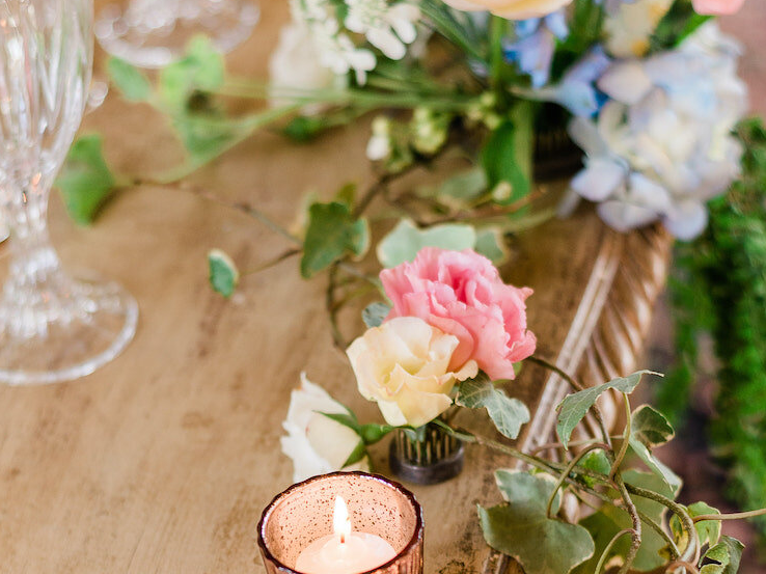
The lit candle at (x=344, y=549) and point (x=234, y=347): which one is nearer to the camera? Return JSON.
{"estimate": "lit candle at (x=344, y=549)"}

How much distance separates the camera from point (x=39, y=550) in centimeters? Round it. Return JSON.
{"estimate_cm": 73}

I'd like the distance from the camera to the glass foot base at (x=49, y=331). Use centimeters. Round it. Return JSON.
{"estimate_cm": 83}

